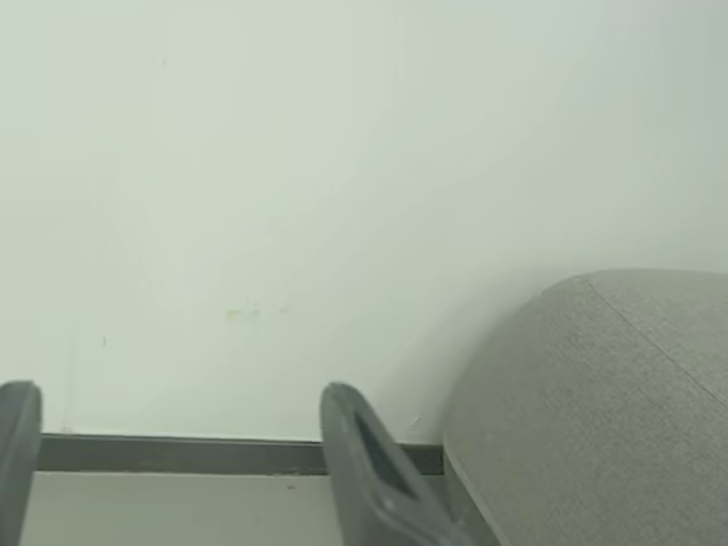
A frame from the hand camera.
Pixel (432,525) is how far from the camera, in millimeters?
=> 92 millimeters or so.
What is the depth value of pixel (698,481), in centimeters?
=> Its depth is about 52.4 centimeters.
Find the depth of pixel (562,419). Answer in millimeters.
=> The depth is 627 millimeters.
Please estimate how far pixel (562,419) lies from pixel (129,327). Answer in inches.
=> Around 15.0 inches.
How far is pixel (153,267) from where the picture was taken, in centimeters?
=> Maybe 60.9 centimeters.
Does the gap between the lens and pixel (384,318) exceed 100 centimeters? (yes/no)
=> No
